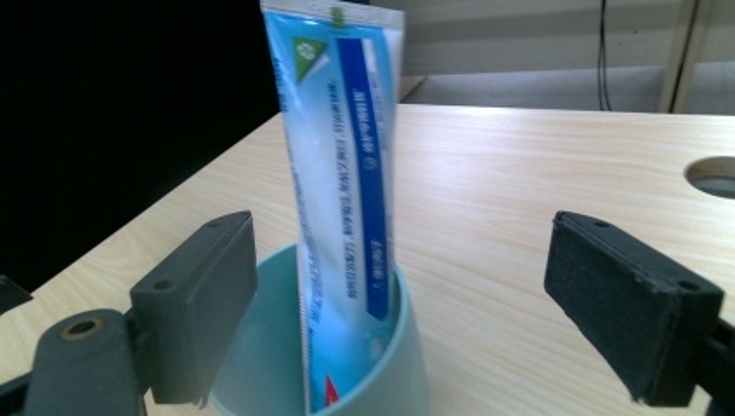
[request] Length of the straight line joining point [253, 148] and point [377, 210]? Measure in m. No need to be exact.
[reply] 0.44 m
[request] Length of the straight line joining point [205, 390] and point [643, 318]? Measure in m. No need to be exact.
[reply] 0.08 m
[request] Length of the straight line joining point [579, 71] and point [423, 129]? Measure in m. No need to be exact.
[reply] 1.08 m
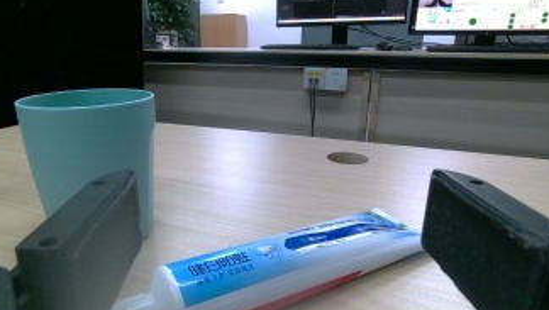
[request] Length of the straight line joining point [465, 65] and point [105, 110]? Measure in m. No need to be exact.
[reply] 1.05 m
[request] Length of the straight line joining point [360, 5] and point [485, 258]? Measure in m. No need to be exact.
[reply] 1.79 m
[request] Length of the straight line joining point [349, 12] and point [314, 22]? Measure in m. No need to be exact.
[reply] 0.17 m
